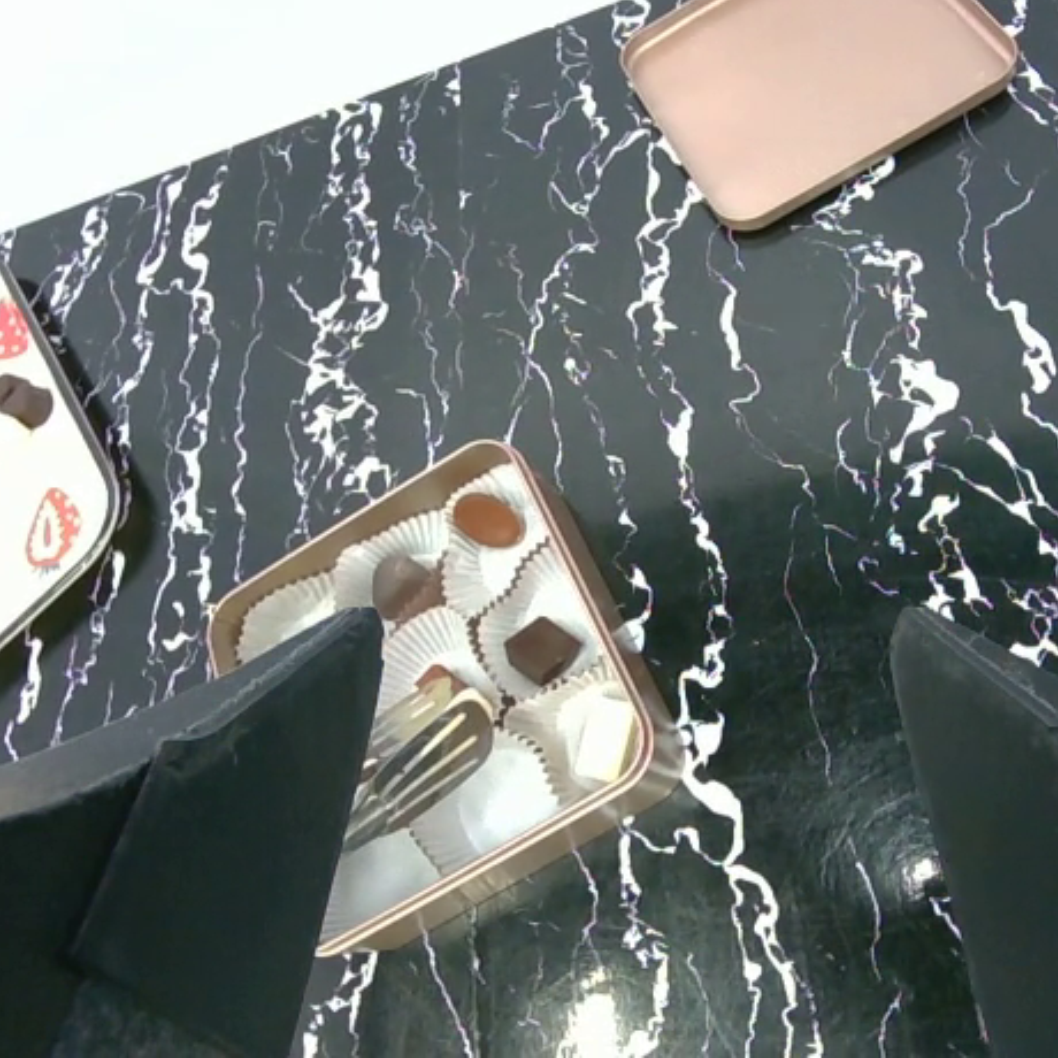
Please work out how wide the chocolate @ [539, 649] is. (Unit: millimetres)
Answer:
Best guess: 31 millimetres.
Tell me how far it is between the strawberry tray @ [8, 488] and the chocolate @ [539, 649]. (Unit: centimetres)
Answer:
I get 43.7 centimetres.
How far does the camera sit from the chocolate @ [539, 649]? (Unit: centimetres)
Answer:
The camera is 43.3 centimetres from the chocolate @ [539, 649].
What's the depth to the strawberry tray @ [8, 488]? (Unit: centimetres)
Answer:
I'd say 61.5 centimetres.
